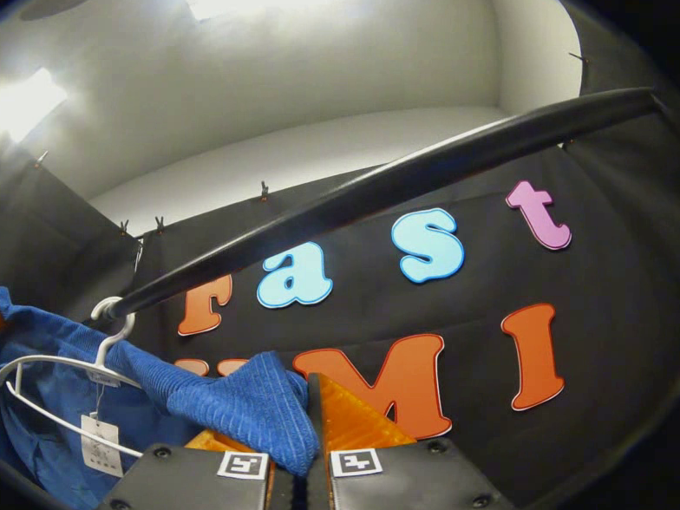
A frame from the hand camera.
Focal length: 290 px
Which one's nearer, the spot at pixel column 434, row 129 or the spot at pixel column 179, row 259?
The spot at pixel column 179, row 259.
Which of the spot at pixel column 231, row 114 and the spot at pixel column 169, row 361 is at the front, depth-wise?
The spot at pixel column 169, row 361.
Depth ordering question: the spot at pixel column 315, row 116 in front of the spot at pixel column 490, row 338 relative to the camera? Reply YES or NO.
NO.
Tell me the distance from the viewpoint to the spot at pixel column 91, row 273. [cm]
79.7 cm.
Straight-line distance, the spot at pixel column 169, row 361 to the spot at pixel column 179, row 259? [cm]
49.0 cm.
